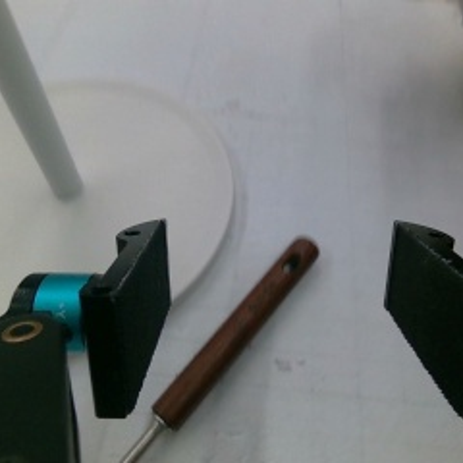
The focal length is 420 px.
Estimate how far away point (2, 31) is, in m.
0.175
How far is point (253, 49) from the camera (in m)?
0.365
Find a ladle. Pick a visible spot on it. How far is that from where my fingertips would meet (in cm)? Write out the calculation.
Where the fingertips would meet: at (274, 259), depth: about 11.4 cm
Ladle: at (242, 334), depth: about 21.6 cm
Ahead = object depth - fingertip depth = 21.6 - 11.4 = 10.2 cm
Right of the fingertips: about -0.8 cm
Down from the fingertips: about 4.6 cm
Straight-line distance = sqrt(ahead^2 + right^2 + down^2) = sqrt(10.2^2 + (-0.8)^2 + 4.6^2) = 11.2 cm
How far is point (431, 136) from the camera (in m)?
0.318
